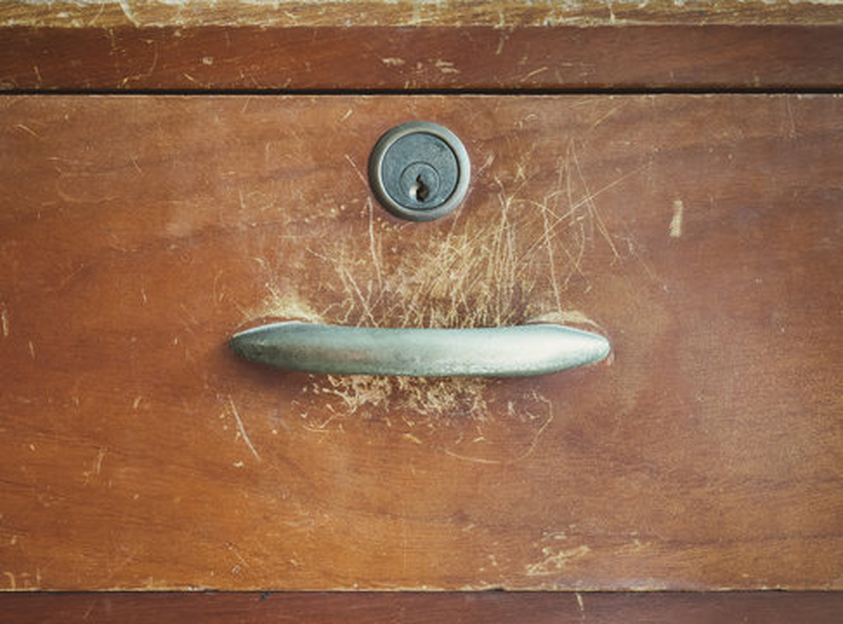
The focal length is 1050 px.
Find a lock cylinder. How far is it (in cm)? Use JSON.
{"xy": [420, 170], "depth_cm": 30.5}
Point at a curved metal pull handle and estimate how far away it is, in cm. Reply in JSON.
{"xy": [422, 351], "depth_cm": 29.5}
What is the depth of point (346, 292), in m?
0.312
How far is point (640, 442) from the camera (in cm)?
31.6
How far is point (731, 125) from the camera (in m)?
0.307
